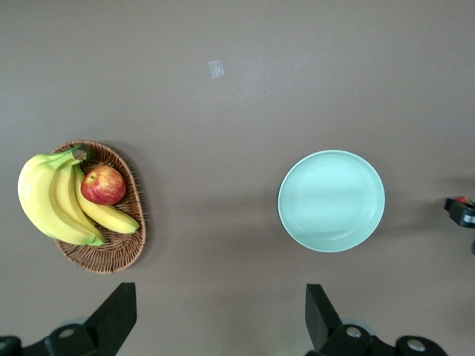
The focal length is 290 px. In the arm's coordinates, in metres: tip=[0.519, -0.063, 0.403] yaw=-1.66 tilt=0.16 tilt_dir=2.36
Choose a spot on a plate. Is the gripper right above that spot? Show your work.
Plate: pixel (332, 199)
Going straight down, the gripper lands at: (255, 169)
Gap right in the image ≈ 0.148 m
Gap up in the image ≈ -0.060 m
Image right, in the arm's axes = (cos(yaw), sin(yaw)) = (cos(-1.66), sin(-1.66)) = (-0.089, -0.996)
Image up, in the arm's axes = (-sin(yaw), cos(yaw)) = (0.996, -0.089)
Move = gap right · image right + gap up · image up = 0.148 · (-0.089, -0.996) + (-0.060) · (0.996, -0.089) = (-0.073, -0.142) m
New position = tip + move = (0.519, -0.063) + (-0.073, -0.142) = (0.446, -0.205) m
Distance to move = √((-0.073)² + (-0.142)²) = 0.160 m
Lined up (within 0.02 m)? 0.160 ≥ 0.02, so no
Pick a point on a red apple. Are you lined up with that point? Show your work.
Red apple: pixel (102, 185)
Going straight down, the gripper lands at: (255, 169)
Gap right in the image ≈ -0.273 m
Gap up in the image ≈ -0.015 m
Image right, in the arm's axes = (cos(yaw), sin(yaw)) = (cos(-1.66), sin(-1.66)) = (-0.089, -0.996)
Image up, in the arm's axes = (-sin(yaw), cos(yaw)) = (0.996, -0.089)
Move = gap right · image right + gap up · image up = -0.273 · (-0.089, -0.996) + (-0.015) · (0.996, -0.089) = (0.009, 0.273) m
New position = tip + move = (0.519, -0.063) + (0.009, 0.273) = (0.528, 0.210) m
Distance to move = √(0.009² + 0.273²) = 0.273 m
Lined up (within 0.02 m)? 0.273 ≥ 0.02, so no
